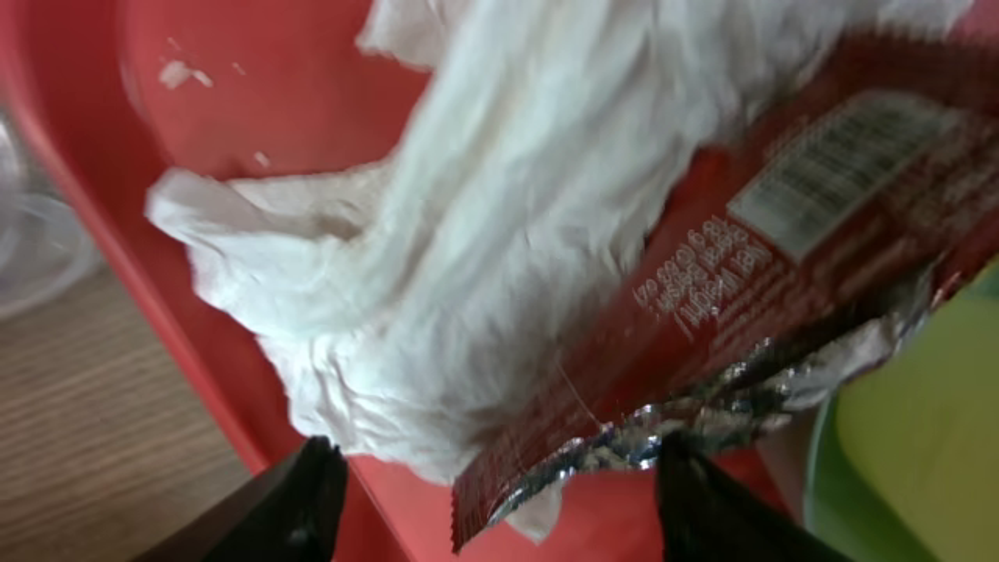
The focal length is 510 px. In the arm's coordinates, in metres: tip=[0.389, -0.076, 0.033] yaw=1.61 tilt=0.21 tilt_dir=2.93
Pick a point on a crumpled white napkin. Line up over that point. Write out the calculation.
Crumpled white napkin: at (470, 266)
Where the gripper would land: (490, 387)
Offset right in the image ≈ -0.005 m
Offset up in the image ≈ 0.031 m
Image right, in the arm's axes = (cos(yaw), sin(yaw)) = (cos(1.61), sin(1.61)) = (-0.039, 0.999)
Image up, in the arm's axes = (-sin(yaw), cos(yaw)) = (-0.999, -0.039)
Move = offset right × image right + offset up × image up = -0.005 × (-0.039, 0.999) + 0.031 × (-0.999, -0.039) = (-0.031, -0.006) m
Goal = tip + move = (0.389, -0.076) + (-0.031, -0.006) = (0.358, -0.082) m
Distance to move = √((-0.031)² + (-0.006)²) = 0.032 m
Already lined up (within 0.02 m)? 0.032 ≥ 0.02, so no
